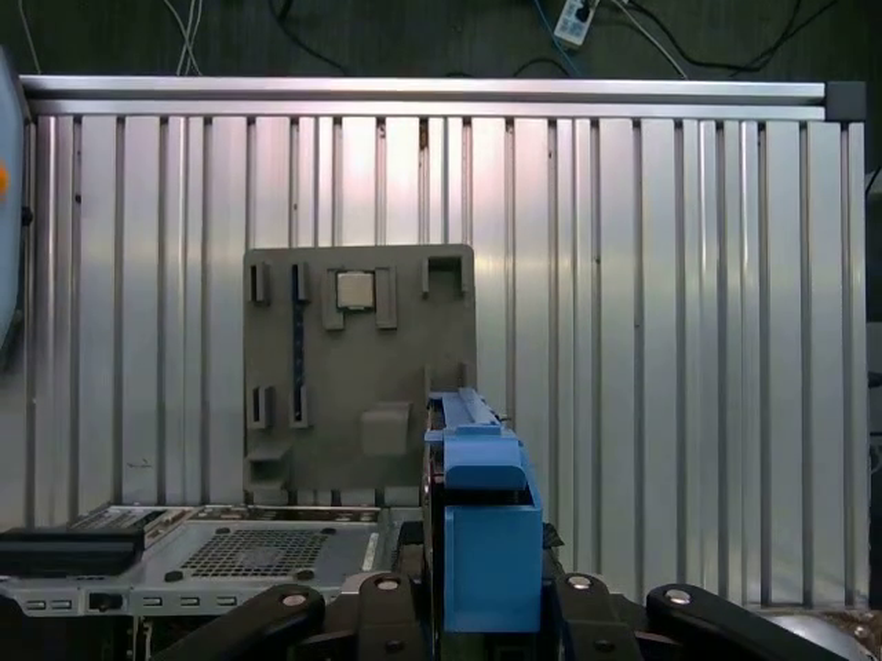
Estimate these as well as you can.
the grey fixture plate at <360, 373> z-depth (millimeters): 492
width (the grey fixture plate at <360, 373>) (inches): 8.1
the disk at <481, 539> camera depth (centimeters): 11.3
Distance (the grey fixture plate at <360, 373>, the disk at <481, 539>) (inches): 15.2
